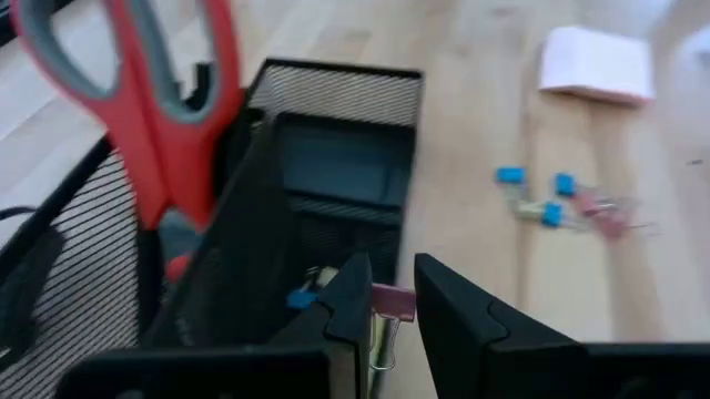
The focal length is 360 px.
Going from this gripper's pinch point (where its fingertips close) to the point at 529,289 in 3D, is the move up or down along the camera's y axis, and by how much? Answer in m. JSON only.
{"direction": "down", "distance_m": 0.027}

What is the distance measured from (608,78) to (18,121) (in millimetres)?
463

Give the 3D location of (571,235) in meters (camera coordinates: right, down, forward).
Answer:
(0.125, 0.019, 0.209)

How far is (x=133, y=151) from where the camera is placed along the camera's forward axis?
0.430 feet

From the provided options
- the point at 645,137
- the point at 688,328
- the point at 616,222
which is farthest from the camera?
the point at 645,137

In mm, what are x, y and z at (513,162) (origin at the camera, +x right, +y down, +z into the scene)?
(106, -28, 244)

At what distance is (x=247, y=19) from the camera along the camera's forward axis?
36.8 cm

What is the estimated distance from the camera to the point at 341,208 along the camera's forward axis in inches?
8.50

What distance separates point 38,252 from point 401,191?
20.3 centimetres

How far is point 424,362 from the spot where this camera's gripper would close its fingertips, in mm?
87

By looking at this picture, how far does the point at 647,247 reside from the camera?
0.203 meters

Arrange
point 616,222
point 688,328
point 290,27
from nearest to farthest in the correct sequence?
point 688,328, point 616,222, point 290,27

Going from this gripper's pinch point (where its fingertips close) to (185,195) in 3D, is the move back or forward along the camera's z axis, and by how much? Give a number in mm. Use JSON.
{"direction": "forward", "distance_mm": 28}

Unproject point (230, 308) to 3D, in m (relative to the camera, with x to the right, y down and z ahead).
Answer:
(-0.051, 0.042, 0.143)

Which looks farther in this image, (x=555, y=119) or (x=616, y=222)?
(x=555, y=119)

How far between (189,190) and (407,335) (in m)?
0.122

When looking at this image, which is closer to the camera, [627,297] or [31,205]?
[627,297]

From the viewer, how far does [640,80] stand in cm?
26.8

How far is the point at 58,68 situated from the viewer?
0.122 meters

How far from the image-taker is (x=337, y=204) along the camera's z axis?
8.56 inches

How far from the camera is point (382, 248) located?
203mm

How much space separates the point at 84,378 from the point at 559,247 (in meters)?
0.222

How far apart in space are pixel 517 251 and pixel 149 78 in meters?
0.195

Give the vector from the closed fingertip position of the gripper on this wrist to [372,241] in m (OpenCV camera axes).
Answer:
(-0.002, 0.003, 0.095)

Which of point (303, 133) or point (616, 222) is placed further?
point (303, 133)

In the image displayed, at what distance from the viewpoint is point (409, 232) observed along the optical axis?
0.214 metres

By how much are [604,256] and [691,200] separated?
0.079 metres
